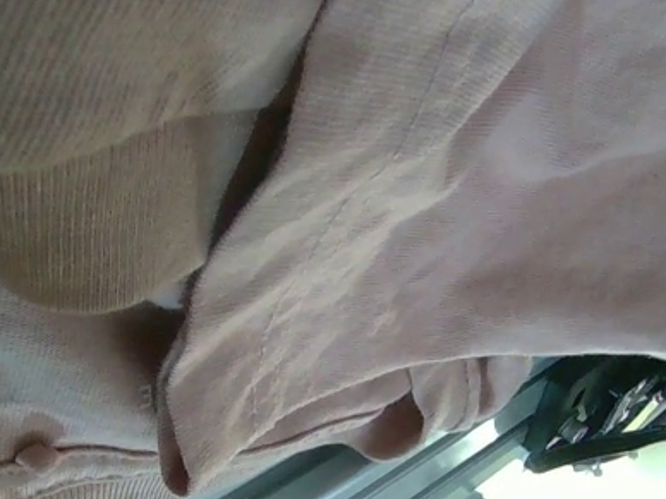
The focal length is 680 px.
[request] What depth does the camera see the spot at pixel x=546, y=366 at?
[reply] Estimated at 259 mm.
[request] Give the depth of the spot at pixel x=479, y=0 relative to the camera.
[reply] Close to 99 mm.
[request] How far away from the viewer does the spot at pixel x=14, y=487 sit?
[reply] 112 mm from the camera.
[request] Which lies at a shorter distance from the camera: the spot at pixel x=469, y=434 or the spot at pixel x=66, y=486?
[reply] The spot at pixel x=66, y=486 is the nearer one.
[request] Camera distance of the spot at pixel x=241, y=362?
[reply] 120 mm or so.
